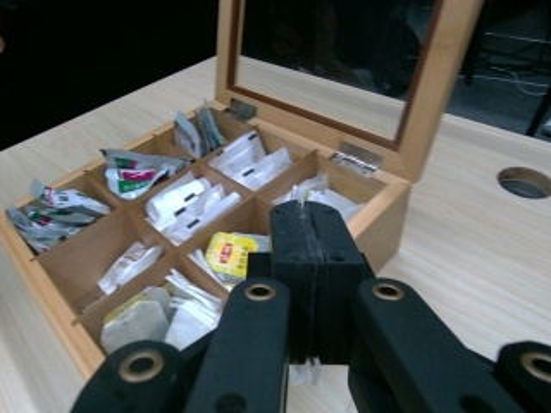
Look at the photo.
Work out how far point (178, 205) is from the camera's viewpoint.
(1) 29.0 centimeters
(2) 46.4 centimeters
(1) 29.0 centimeters
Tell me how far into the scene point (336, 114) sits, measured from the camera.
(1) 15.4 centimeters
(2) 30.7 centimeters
(2) 30.7 centimeters
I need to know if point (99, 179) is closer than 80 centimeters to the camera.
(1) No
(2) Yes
(2) Yes
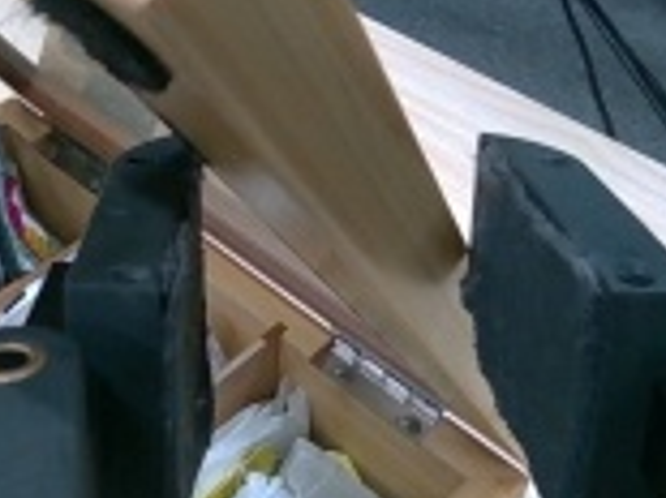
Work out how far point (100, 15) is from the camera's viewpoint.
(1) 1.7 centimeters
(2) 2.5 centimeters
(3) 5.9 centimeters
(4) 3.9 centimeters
(3) 5.9 centimeters
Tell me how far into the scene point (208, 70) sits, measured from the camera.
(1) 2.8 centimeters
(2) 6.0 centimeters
(2) 6.0 centimeters
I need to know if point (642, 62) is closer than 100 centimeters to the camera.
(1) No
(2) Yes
(1) No
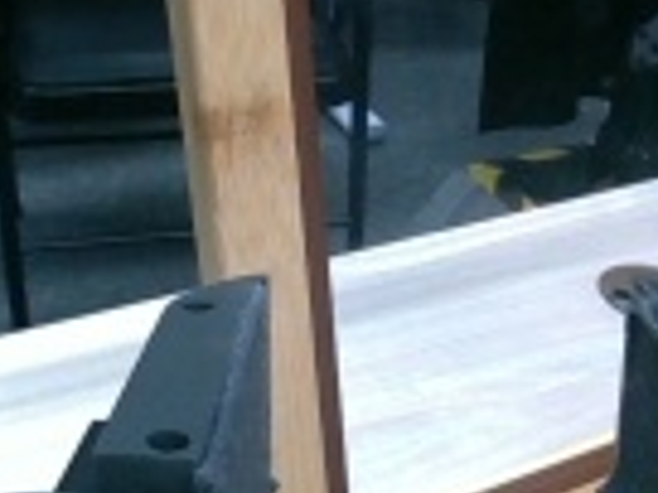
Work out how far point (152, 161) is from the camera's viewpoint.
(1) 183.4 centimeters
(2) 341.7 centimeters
(1) 183.4 centimeters
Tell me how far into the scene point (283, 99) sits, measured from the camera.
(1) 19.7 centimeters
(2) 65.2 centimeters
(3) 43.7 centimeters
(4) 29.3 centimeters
(1) 19.7 centimeters
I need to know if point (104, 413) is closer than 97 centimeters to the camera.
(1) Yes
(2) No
(1) Yes
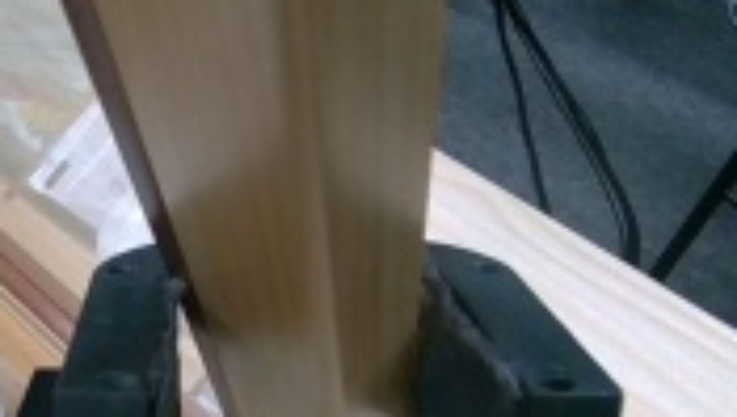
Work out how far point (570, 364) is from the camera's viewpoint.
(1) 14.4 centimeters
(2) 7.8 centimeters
(2) 7.8 centimeters
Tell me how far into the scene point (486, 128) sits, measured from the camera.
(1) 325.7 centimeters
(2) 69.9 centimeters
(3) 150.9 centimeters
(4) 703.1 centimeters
(3) 150.9 centimeters
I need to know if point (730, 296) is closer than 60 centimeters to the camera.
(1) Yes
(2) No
(2) No
